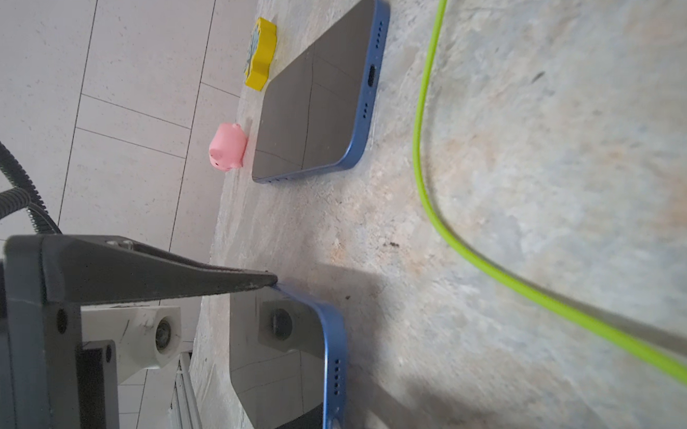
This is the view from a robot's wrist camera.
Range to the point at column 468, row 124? About 10.3 cm
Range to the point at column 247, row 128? About 37.9 cm
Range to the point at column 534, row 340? About 7.3 cm
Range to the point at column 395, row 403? About 10.5 cm
